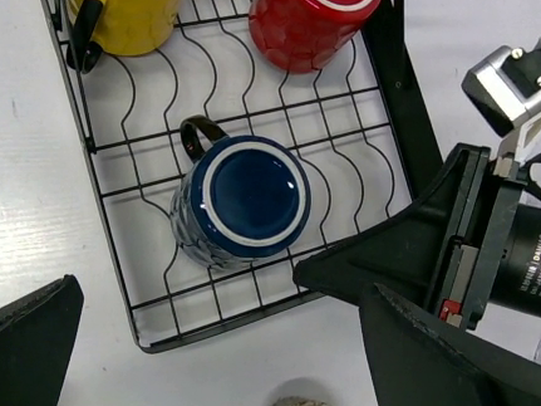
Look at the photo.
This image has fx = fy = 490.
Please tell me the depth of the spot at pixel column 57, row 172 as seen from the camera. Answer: 389 mm
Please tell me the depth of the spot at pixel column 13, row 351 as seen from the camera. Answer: 101 mm
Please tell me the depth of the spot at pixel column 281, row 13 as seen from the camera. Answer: 394 mm
